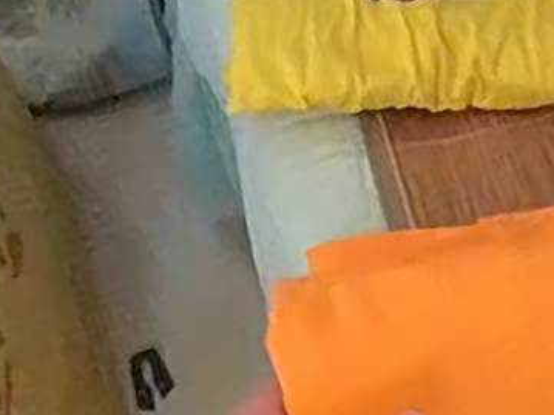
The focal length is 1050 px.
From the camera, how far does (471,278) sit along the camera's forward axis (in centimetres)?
40.3

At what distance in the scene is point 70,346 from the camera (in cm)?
82.3

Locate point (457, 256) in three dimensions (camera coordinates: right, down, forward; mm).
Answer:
(70, 19, 405)

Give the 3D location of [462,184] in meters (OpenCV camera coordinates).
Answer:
(0.096, -0.012, 0.541)

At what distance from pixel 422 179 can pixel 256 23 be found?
11.7 cm

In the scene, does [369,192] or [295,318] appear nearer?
[295,318]

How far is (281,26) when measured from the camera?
0.544 m

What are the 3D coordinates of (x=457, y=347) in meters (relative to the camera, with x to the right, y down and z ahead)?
(0.069, 0.054, 0.402)

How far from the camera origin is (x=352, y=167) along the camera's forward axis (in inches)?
21.76

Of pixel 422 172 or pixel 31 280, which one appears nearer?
pixel 422 172

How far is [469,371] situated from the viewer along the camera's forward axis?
0.402 meters

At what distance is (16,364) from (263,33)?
0.280 metres

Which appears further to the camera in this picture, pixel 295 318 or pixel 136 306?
pixel 136 306

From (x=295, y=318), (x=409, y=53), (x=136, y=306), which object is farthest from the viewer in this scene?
(x=136, y=306)

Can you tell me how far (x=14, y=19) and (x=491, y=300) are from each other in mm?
765

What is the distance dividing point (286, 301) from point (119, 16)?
2.151 feet

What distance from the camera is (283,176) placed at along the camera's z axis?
55.8 centimetres

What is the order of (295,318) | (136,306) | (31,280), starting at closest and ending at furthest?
(295,318) → (31,280) → (136,306)

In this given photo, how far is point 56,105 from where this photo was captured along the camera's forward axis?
3.356 ft

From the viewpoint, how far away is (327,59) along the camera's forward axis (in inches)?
21.12

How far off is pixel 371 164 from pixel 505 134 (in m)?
0.074

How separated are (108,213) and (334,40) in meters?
0.497

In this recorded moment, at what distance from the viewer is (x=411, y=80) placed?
0.534 meters
